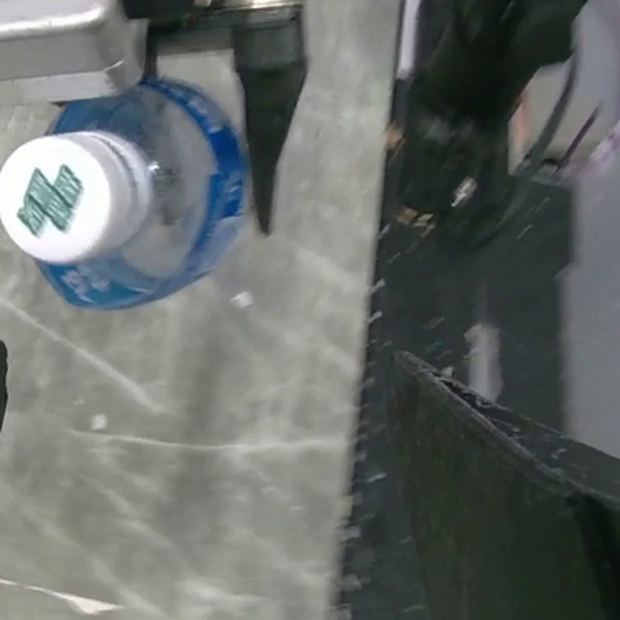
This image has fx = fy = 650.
[request] Which half of the picture (left or right) would you mask so that the white cap at x=70, y=197 stays visible?
(1) right
(2) left
[reply] 1
[request] Were the photo reflected across its vertical midline, where would the white cap at x=70, y=197 end up, left or right?
(1) left
(2) right
[reply] 2
